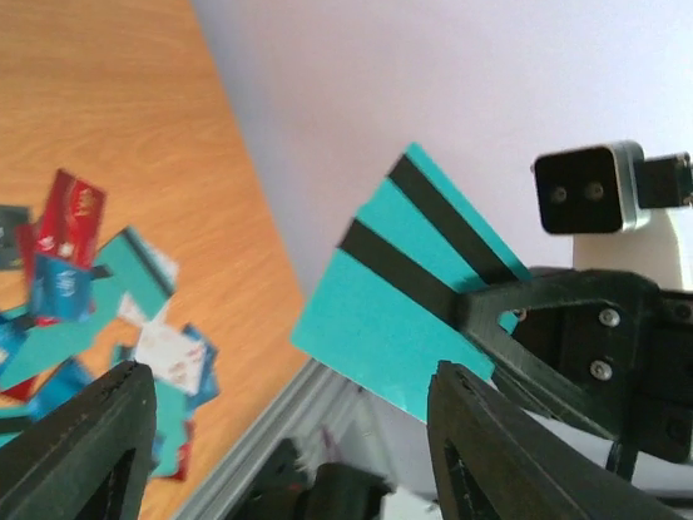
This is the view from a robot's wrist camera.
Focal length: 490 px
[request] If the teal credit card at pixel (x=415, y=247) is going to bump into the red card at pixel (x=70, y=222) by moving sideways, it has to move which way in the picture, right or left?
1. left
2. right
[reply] 1. left
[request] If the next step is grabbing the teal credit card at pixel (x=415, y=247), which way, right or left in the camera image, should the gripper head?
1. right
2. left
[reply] 1. right
